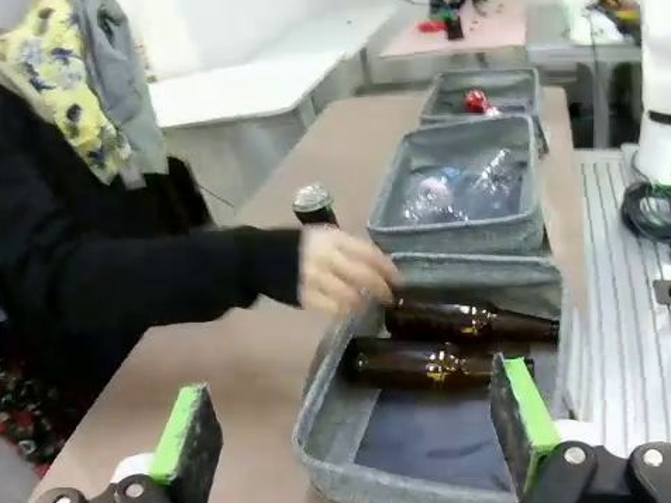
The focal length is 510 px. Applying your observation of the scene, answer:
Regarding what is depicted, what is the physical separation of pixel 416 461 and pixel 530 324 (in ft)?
0.627

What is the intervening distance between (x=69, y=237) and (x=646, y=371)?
0.763 meters

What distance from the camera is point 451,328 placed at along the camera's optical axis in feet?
1.776

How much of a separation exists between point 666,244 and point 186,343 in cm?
82.1

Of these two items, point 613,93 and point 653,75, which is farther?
point 613,93

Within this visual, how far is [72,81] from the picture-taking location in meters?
1.130

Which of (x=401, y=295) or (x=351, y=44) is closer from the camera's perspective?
(x=401, y=295)

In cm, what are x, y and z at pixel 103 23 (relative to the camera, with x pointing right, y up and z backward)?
(-61.9, 61.3, -118.0)

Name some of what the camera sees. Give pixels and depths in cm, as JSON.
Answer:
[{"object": "black can", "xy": [313, 203], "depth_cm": 65.2}]

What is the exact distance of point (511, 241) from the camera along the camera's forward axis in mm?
579

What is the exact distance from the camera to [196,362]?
64.1 cm

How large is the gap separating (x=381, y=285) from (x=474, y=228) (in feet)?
0.550

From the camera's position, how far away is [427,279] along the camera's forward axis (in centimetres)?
59.1

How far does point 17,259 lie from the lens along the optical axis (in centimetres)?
49.3

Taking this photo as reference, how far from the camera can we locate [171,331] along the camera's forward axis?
27.62 inches

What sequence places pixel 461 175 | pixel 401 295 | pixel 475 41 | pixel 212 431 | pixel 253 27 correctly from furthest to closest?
pixel 253 27 > pixel 475 41 > pixel 461 175 > pixel 401 295 > pixel 212 431

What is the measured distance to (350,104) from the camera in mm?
1266

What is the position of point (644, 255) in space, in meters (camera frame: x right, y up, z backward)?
(0.542, -0.008, -0.784)
